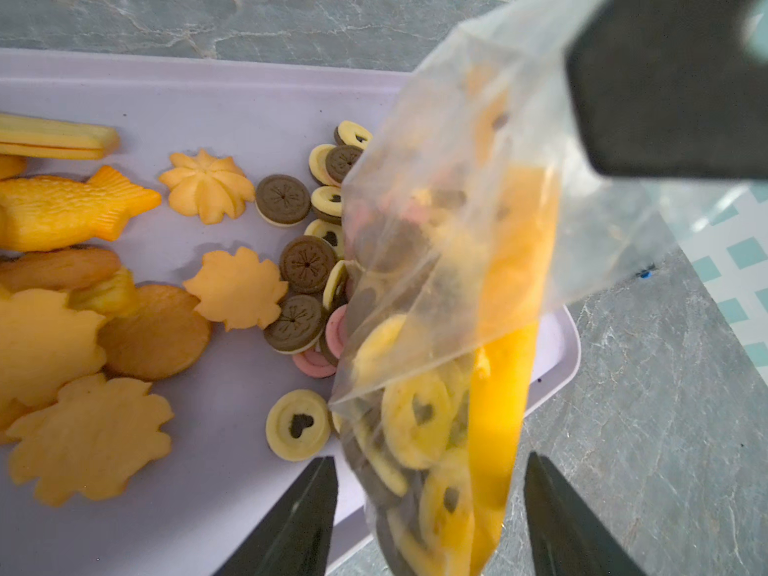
> Which direction along the image's vertical axis must the gripper shift to point at the tray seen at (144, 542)?
1) up
2) down
2)
> Which way must you shift to be aligned with the tray: left or right?
1) right
2) left
2)
> Is the tray still farther away than 3 centimeters along the line the tool tip is pointing?
1) Yes
2) No
2)
